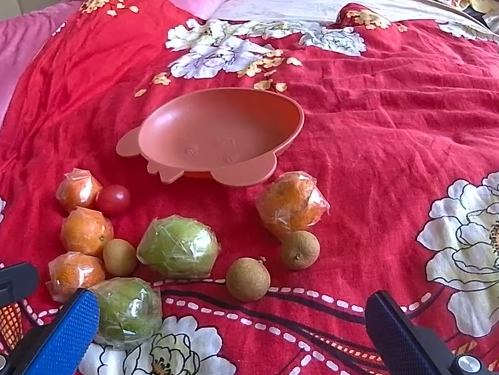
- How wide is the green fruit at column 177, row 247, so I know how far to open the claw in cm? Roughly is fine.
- 5 cm
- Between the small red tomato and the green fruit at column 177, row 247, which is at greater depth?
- The small red tomato
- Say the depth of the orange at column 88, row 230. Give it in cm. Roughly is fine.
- 22 cm
